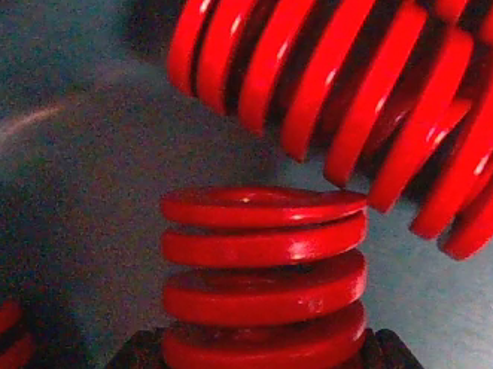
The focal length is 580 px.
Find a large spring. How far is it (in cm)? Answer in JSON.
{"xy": [265, 296], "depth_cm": 7.2}
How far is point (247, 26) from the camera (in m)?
0.080
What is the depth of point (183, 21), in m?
0.080
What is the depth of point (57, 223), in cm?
11.3
